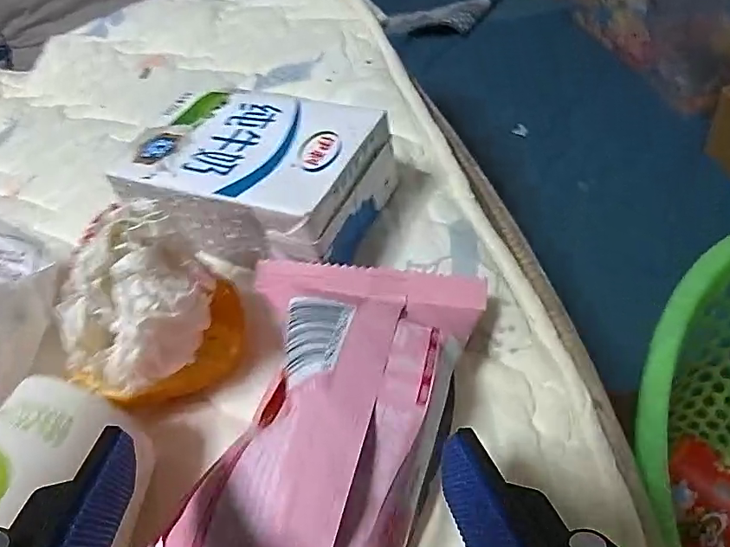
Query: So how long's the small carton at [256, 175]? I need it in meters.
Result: 0.108 m
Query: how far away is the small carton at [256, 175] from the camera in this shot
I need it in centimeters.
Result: 18.7 cm
